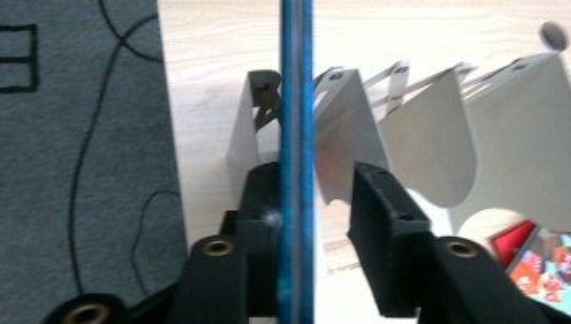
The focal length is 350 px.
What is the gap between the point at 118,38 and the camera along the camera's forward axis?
100.4 cm

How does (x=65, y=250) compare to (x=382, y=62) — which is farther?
(x=65, y=250)

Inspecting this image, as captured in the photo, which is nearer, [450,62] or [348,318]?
[348,318]

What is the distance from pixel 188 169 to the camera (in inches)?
13.69

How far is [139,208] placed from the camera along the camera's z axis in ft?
2.987

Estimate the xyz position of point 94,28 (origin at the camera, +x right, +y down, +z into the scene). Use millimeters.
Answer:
(-540, -378, 995)

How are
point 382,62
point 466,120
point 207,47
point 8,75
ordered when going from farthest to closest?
point 8,75 → point 382,62 → point 207,47 → point 466,120

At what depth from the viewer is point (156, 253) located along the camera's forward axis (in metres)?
0.894

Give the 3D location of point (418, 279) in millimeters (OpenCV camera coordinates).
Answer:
(29, 26, 76)

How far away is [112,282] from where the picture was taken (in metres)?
0.856

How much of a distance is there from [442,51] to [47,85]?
0.963 metres

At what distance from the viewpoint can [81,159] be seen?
907mm

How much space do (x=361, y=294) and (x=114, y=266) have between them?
28.62 inches

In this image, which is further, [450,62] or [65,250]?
[65,250]

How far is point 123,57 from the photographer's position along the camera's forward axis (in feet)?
3.260

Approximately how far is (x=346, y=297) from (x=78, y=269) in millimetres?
761

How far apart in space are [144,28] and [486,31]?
900 millimetres

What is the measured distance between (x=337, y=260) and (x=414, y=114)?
163 mm

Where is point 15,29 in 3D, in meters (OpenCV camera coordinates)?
(-0.728, -0.355, 0.948)

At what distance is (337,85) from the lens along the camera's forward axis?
0.252 m

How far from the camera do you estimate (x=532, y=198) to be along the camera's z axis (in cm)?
29.9

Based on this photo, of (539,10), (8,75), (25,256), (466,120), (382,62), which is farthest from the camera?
(8,75)

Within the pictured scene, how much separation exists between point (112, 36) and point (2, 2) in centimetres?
29.1
